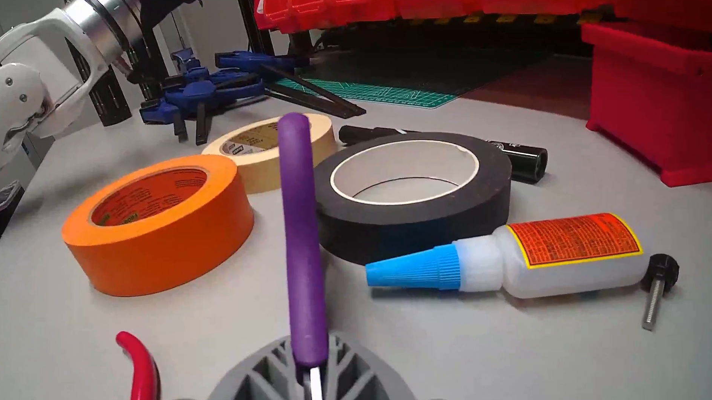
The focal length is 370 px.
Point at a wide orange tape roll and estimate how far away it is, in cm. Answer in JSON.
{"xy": [167, 222], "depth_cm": 18.4}
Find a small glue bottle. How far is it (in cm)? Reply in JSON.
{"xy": [582, 253], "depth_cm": 12.1}
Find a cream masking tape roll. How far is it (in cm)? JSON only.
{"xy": [258, 175], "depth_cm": 26.9}
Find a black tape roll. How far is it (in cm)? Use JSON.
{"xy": [361, 233], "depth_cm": 16.7}
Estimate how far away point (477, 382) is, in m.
0.115
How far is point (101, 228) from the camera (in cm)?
19.7
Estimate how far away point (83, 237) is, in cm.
19.2
